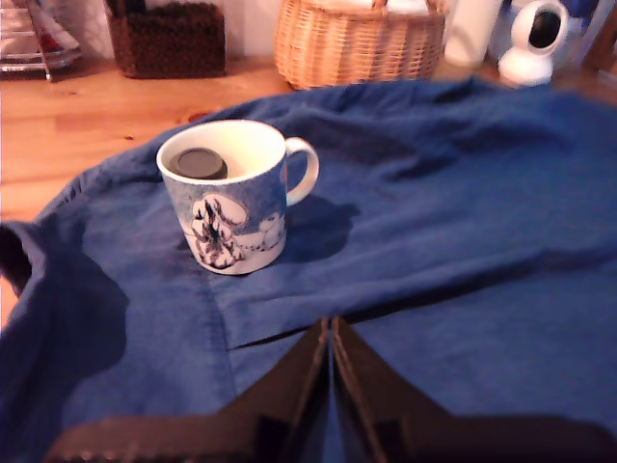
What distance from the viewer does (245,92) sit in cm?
59.0

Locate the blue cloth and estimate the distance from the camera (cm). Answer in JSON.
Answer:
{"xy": [462, 241], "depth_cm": 36.0}

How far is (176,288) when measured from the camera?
0.29 m

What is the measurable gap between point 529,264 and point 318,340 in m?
0.28

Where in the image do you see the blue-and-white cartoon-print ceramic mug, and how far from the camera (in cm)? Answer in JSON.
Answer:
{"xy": [231, 198], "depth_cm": 26.2}

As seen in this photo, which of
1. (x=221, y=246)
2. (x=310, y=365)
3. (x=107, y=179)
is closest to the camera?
(x=310, y=365)

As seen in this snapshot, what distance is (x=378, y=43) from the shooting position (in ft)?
1.70

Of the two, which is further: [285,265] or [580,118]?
[580,118]

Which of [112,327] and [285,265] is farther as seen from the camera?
[285,265]

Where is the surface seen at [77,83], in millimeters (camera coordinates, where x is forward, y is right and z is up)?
(561, -300, 195)

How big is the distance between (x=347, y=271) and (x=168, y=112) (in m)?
0.33

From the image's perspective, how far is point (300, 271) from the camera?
31.6cm

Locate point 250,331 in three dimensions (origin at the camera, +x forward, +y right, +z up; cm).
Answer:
(26.5, -3.7, -5.8)

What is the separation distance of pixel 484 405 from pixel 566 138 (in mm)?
375

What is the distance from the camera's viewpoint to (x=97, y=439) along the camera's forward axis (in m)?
0.06

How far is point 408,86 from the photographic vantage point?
21.12 inches

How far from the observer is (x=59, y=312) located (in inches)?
9.65

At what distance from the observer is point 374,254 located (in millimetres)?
337

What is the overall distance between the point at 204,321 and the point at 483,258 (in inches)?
8.00
